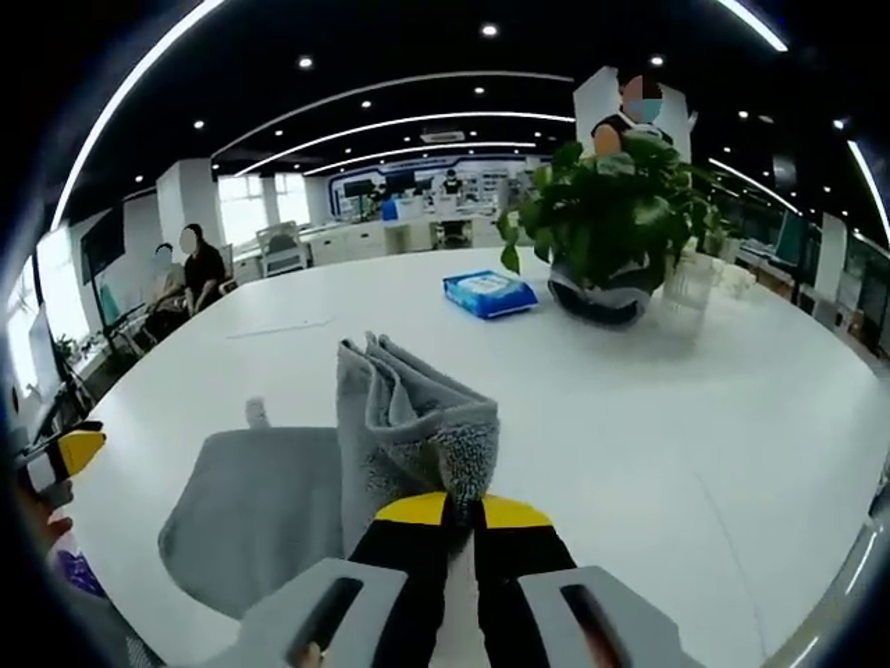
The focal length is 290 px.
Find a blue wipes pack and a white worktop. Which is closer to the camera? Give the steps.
Blue wipes pack: pixel (490, 291), depth ≈ 48.4 cm
White worktop: pixel (668, 419), depth ≈ 24.2 cm
Comparison: 24.2 < 48.4
Closer: white worktop
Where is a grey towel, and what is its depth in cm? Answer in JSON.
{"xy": [299, 487], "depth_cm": 20.6}
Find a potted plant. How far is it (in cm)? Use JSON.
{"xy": [607, 223], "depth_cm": 31.1}
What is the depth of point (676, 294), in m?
0.351
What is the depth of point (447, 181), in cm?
519.7
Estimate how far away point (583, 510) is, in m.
0.180
